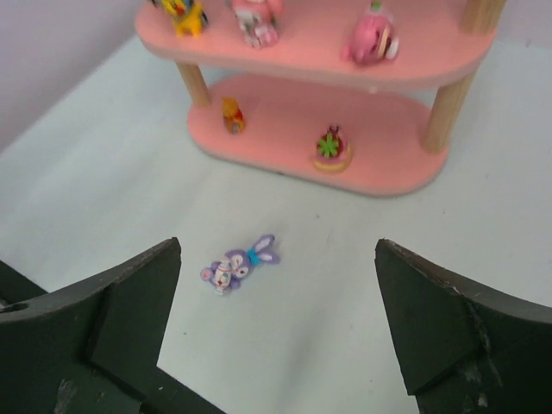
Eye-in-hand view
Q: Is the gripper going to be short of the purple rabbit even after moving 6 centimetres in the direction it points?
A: Yep
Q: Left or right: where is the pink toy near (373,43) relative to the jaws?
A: Right
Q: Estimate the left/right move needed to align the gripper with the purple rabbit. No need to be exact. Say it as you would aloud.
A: Left six centimetres
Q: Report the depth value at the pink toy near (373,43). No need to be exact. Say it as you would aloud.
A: Twenty-seven centimetres
